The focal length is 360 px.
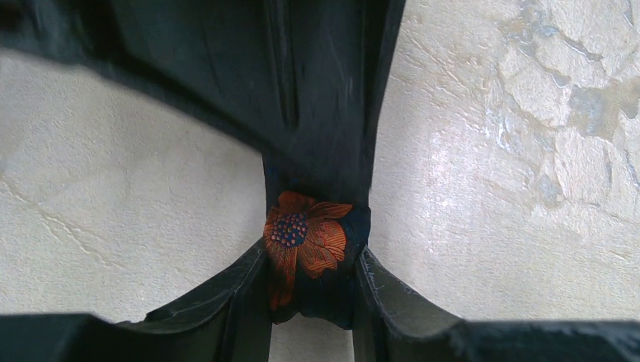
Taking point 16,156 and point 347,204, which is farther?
point 16,156

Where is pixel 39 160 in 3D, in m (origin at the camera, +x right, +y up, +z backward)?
(-0.122, 0.009, -0.157)

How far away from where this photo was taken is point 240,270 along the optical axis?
10.4cm

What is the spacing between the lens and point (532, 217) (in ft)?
0.530

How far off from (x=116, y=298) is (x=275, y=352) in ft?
0.235

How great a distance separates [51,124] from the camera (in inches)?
6.24

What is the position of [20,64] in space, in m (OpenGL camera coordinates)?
(-0.132, 0.051, -0.161)

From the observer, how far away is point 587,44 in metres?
0.171

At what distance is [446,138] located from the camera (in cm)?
16.4

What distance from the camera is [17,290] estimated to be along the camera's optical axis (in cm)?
15.1

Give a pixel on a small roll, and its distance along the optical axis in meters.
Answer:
[316, 250], 0.116 meters

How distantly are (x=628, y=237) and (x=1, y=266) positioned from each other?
28.1 cm

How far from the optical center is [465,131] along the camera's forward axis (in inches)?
6.47

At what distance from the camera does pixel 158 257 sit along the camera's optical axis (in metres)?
0.154

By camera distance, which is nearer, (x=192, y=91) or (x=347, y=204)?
(x=192, y=91)

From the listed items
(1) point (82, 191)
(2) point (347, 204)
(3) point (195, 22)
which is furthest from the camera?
(1) point (82, 191)

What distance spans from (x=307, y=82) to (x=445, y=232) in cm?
10.3
